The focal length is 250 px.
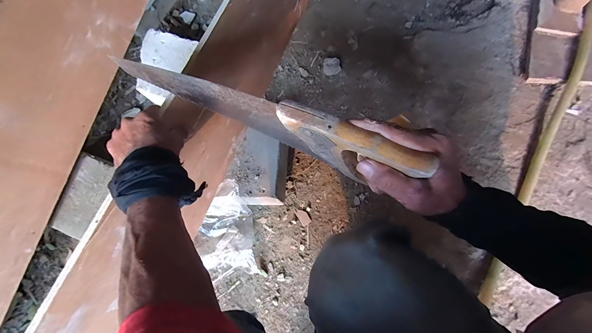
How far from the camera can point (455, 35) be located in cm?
69.7

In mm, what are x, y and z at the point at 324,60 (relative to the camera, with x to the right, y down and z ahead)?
(89, -329, 784)

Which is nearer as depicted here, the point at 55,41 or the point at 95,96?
the point at 55,41

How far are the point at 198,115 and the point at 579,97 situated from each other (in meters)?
0.899

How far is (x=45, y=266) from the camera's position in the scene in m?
0.741

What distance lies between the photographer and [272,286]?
66.0 centimetres

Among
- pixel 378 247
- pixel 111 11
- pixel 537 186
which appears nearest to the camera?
pixel 378 247

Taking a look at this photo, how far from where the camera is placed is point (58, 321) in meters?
0.345

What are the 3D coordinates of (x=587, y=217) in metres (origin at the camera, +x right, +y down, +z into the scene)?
(0.681, 0.120, 0.591)

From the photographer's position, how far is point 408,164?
0.238m

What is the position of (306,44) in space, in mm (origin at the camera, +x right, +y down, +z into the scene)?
(33, -394, 821)

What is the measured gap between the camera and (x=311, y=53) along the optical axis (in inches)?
31.90

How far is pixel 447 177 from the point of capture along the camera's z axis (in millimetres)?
245

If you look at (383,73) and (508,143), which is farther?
(383,73)

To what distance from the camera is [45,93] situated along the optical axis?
607 millimetres

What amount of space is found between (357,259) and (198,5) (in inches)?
41.33

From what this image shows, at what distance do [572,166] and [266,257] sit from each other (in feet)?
2.523

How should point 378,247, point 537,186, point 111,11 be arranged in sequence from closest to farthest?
point 378,247 < point 537,186 < point 111,11

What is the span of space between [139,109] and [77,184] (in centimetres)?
29.5

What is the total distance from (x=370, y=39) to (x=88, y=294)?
0.890 m

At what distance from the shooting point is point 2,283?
0.600 metres

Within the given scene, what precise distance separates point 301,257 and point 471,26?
78.6 cm

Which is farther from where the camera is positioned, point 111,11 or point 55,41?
point 111,11
